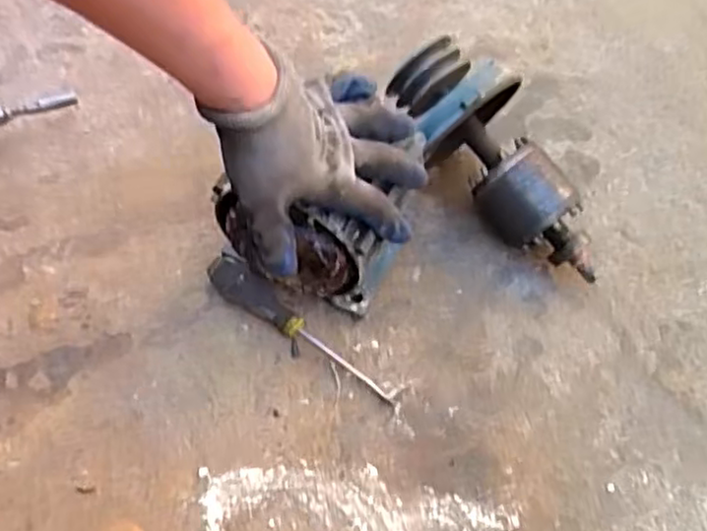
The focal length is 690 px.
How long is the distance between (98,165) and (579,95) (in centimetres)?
48.7

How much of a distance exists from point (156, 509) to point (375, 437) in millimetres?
175

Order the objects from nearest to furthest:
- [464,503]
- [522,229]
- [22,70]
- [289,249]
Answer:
1. [289,249]
2. [464,503]
3. [522,229]
4. [22,70]

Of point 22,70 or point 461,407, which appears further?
point 22,70

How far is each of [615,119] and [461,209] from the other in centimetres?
19.1

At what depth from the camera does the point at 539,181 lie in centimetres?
56.5

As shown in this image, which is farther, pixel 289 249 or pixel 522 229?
pixel 522 229

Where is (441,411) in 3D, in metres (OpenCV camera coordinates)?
(0.071, 0.118, 0.552)

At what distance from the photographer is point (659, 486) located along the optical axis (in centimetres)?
51.8

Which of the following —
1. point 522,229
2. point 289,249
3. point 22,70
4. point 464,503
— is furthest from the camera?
point 22,70

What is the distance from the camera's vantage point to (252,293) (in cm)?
58.3

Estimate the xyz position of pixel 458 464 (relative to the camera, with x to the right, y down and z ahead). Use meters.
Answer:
(0.082, 0.156, 0.532)

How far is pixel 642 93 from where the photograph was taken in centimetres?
70.4

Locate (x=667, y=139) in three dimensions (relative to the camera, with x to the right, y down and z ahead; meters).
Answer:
(0.311, -0.125, 0.675)

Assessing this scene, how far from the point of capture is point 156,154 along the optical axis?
68.7cm

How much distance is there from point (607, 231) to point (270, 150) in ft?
1.159

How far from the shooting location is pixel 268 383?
0.568 metres

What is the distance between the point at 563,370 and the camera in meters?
0.567

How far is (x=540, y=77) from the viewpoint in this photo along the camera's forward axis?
0.719 meters

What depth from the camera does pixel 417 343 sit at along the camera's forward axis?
0.583 meters

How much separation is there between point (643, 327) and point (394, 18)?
43.0 cm

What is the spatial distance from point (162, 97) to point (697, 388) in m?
0.577
